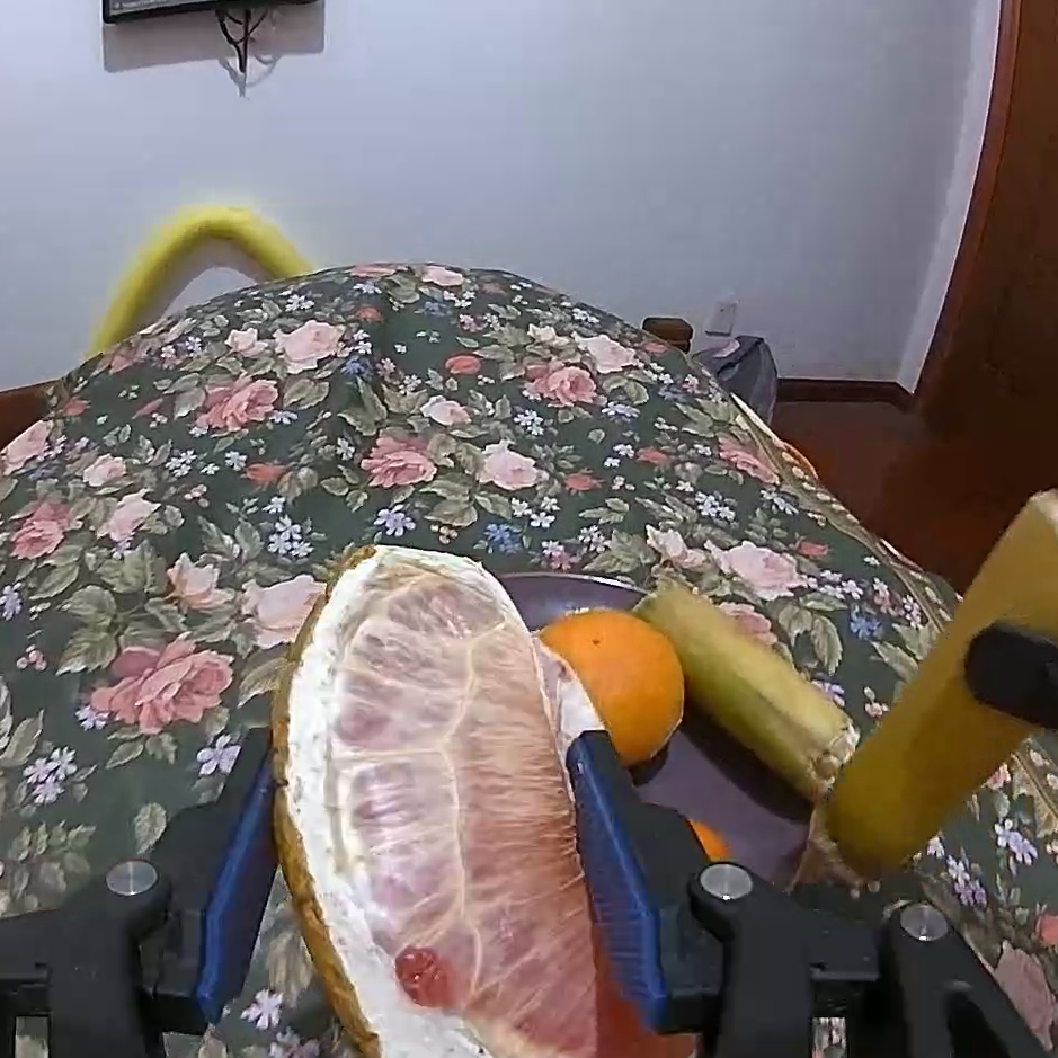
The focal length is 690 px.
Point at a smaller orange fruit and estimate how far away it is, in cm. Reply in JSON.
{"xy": [622, 661], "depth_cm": 23.6}
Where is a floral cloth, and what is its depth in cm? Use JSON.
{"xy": [115, 595], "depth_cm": 30.3}
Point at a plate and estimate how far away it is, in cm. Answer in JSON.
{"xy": [703, 773], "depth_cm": 25.0}
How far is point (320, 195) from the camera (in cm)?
121.3
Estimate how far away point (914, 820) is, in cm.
13.7
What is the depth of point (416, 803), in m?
0.099
